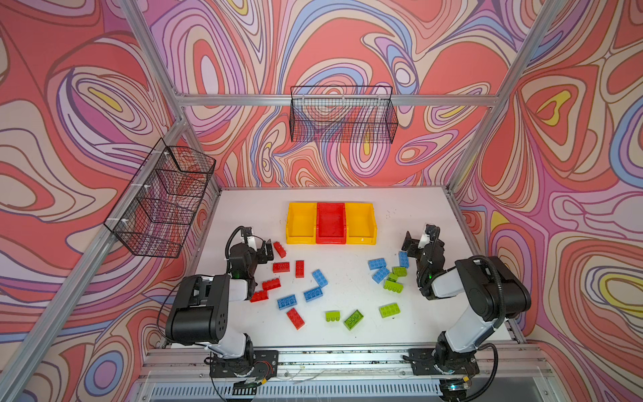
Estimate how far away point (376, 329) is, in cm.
81.9
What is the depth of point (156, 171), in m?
0.769
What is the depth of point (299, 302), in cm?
87.5
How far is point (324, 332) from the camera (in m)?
0.820
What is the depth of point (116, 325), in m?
0.655
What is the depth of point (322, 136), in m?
1.082
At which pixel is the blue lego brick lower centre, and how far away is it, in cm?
(314, 293), 87.2 cm
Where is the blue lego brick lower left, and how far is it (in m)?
(289, 300), 0.857 m
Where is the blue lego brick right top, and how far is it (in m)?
(374, 263), 0.951 m
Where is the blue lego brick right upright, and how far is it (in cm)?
(403, 257), 97.1 cm
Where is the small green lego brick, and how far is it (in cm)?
(398, 271), 93.5 cm
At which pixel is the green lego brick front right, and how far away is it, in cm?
(386, 310), 84.2 cm
